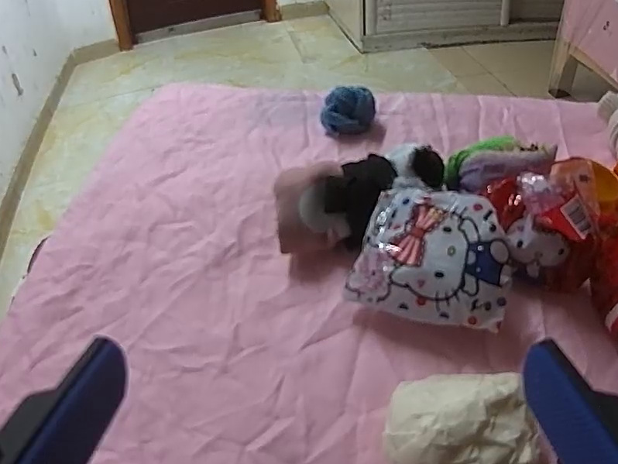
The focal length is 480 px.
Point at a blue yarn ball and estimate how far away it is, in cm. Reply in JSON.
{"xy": [348, 113], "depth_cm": 30.1}
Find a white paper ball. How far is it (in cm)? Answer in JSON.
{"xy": [460, 435], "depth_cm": 13.3}
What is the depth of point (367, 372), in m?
0.187
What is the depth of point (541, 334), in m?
0.194
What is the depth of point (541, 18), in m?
2.221
